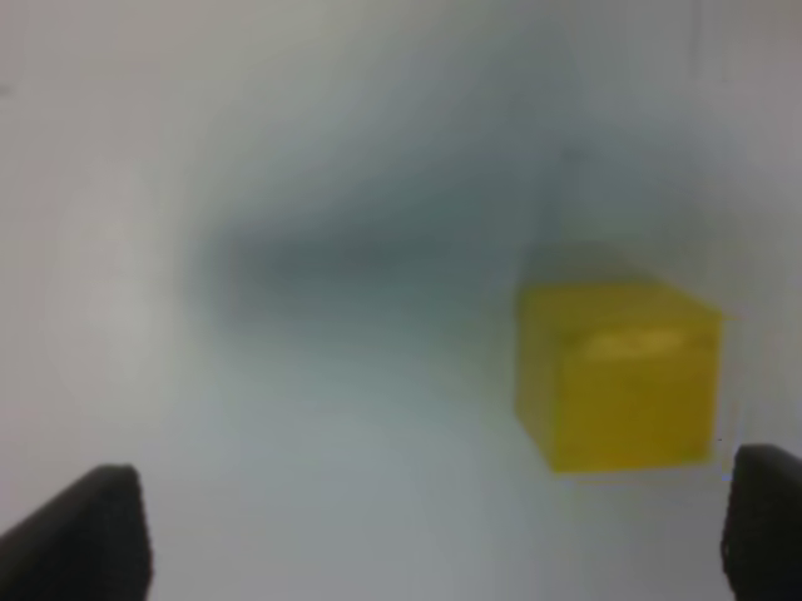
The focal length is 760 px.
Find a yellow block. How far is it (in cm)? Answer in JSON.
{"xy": [619, 357], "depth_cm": 19.1}
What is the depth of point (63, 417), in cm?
22.1
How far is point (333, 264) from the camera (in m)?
0.22
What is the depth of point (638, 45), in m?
0.22
